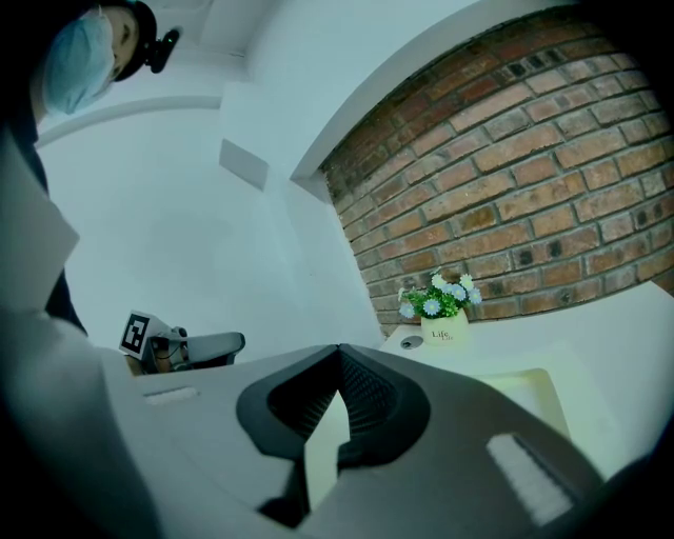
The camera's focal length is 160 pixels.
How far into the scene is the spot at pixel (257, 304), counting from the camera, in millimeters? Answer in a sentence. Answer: Measured from the camera, the spot at pixel (257, 304) is 508 millimeters away.
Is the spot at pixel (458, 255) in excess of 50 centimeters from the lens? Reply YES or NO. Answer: NO
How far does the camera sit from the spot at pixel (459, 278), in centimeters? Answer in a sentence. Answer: The spot at pixel (459, 278) is at a depth of 35.8 centimeters.
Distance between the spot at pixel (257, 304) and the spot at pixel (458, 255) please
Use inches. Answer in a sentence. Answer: A string stretched from the spot at pixel (257, 304) to the spot at pixel (458, 255) would measure 24.7 inches.
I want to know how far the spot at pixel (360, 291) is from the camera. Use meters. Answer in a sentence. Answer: The spot at pixel (360, 291) appears at a camera distance of 0.609 meters.
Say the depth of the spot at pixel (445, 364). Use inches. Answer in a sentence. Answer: The spot at pixel (445, 364) appears at a camera distance of 10.7 inches.
